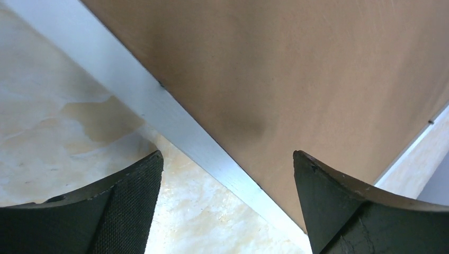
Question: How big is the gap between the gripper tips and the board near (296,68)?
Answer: approximately 8.3 centimeters

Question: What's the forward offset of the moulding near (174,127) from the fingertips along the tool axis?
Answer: approximately 1.2 centimeters

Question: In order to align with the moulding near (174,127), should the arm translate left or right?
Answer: left

